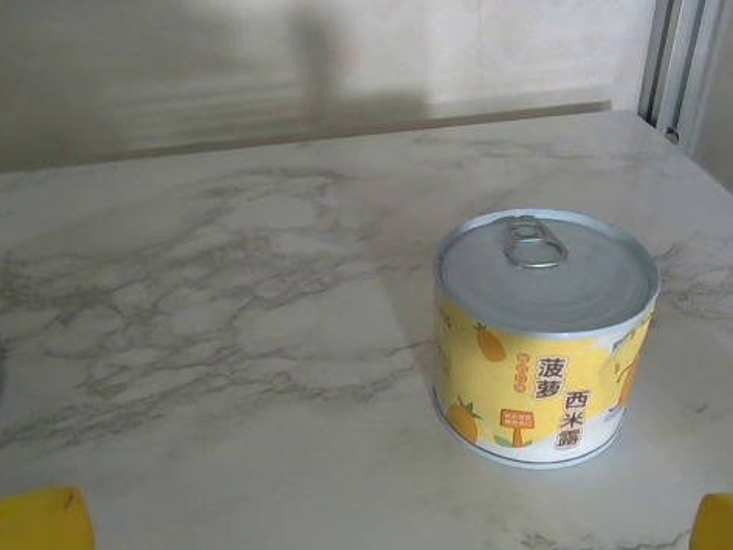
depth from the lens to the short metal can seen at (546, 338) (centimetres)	17.7
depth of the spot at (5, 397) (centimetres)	26.3
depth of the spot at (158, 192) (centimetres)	40.8
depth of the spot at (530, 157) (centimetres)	41.1
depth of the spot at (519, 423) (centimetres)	19.9
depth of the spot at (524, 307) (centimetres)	18.8
